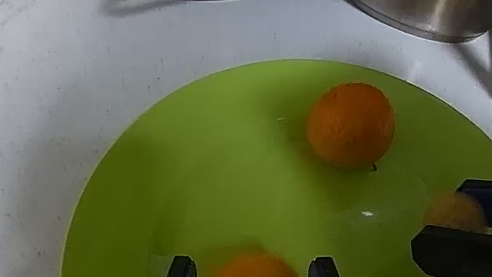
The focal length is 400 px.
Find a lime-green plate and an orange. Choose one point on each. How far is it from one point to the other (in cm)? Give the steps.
Lime-green plate: pixel (215, 174), depth: about 18.2 cm
Orange: pixel (353, 118), depth: about 16.5 cm
Gap in the image plane: about 6.4 cm
Depth gap = 18.2 - 16.5 = 1.7 cm
Distance = sqrt(gap in the image plane^2 + depth gap^2) = sqrt(6.4^2 + 1.7^2) = 6.6 cm
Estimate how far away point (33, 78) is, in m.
0.223
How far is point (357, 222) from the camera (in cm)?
17.5
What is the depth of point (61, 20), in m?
0.259
